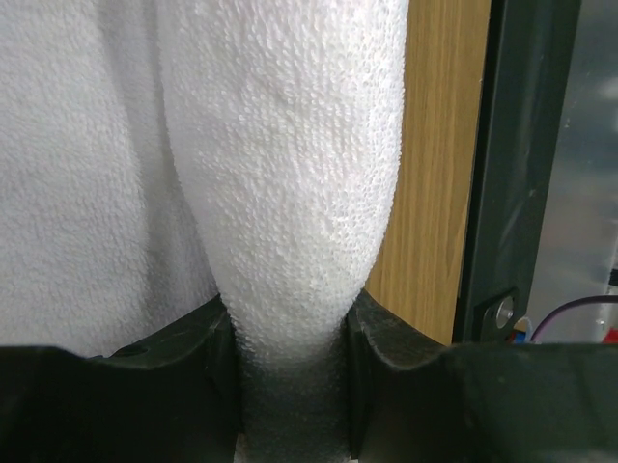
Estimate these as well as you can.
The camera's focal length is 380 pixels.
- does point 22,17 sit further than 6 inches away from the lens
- No.
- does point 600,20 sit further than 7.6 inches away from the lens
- Yes.
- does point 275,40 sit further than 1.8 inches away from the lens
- Yes.
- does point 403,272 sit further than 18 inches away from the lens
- No.
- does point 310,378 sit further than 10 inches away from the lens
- No.
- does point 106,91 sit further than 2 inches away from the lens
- Yes.
